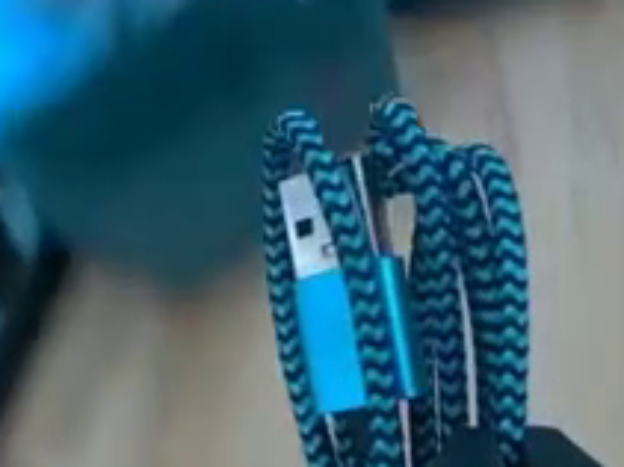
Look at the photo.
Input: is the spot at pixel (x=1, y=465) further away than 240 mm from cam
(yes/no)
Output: yes
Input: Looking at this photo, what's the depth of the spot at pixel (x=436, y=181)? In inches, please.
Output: Approximately 4.6 in.
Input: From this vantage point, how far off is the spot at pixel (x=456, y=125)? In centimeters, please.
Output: Roughly 51.5 cm from the viewpoint.
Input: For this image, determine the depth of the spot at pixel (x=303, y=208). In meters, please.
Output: Looks like 0.123 m.
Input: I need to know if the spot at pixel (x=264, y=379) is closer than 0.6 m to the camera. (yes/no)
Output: yes
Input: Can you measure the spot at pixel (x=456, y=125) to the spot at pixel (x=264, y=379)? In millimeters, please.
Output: About 182 mm apart.
